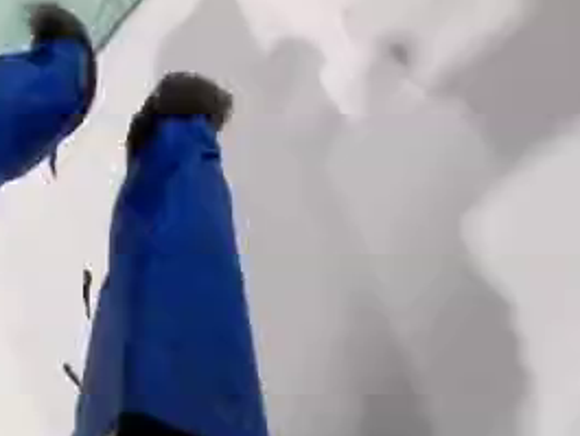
**Question:** Give me the depth of the spot at pixel (403, 3). [centimeters]
**Answer:** 17.9 cm

**Question:** How much distance lies between the spot at pixel (254, 178) and the spot at pixel (99, 215), point to point (centimeters)?
**Answer:** 3.5 cm

**Question:** How far away from the viewer does the spot at pixel (438, 180) sit (centimeters)?
**Answer:** 17.9 cm

**Question:** Out of the spot at pixel (449, 125) and the spot at pixel (99, 215), which is closer in?
**Answer:** The spot at pixel (449, 125)

**Question:** At what distance from the camera does the spot at pixel (254, 178) appear (centimeters)?
**Answer:** 19.1 cm

**Question:** Depth estimate for the spot at pixel (368, 75), please. [centimeters]
**Answer:** 18.2 cm

**Question:** How far is the spot at pixel (368, 327) from where the picture was taken (centimeters)?
**Answer:** 18.6 cm

**Question:** How far is the spot at pixel (449, 125) to the spot at pixel (403, 3) (centimeters)?
**Answer:** 2.1 cm

